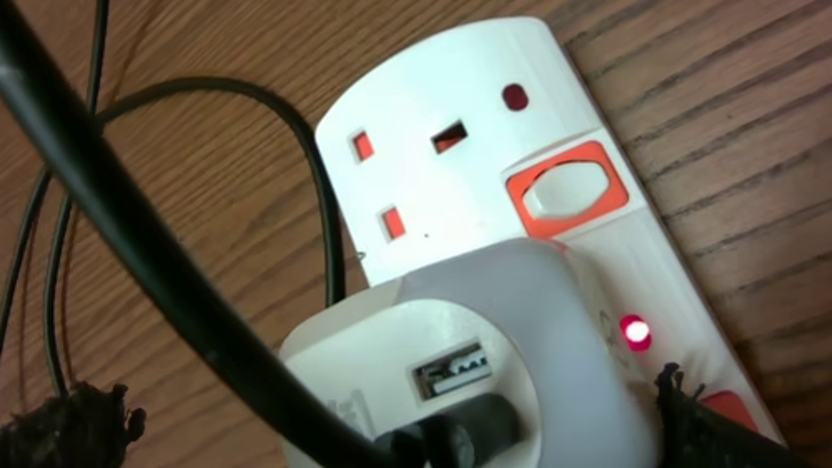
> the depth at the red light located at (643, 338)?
10.4 centimetres
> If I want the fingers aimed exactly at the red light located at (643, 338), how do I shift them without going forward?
Right by 4.9 centimetres / up by 0.7 centimetres
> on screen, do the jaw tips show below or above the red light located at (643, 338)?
Below
